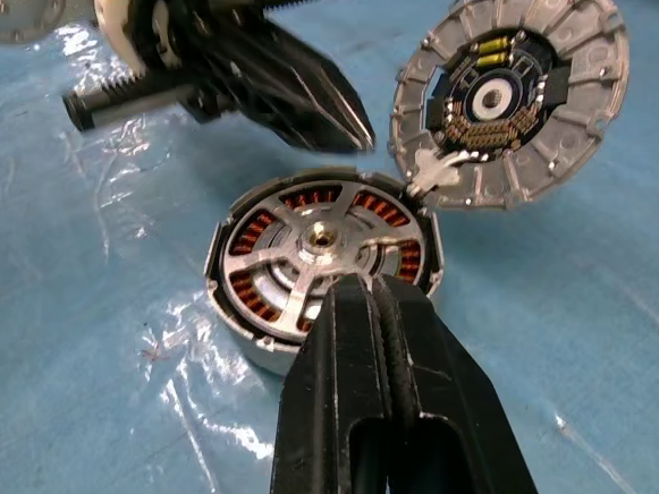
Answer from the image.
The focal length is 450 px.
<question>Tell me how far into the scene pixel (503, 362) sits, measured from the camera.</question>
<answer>~7 in</answer>
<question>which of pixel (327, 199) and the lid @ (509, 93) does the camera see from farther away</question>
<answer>pixel (327, 199)</answer>
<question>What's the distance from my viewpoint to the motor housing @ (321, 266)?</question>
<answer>~7 in</answer>
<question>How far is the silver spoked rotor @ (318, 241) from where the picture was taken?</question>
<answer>~7 in</answer>
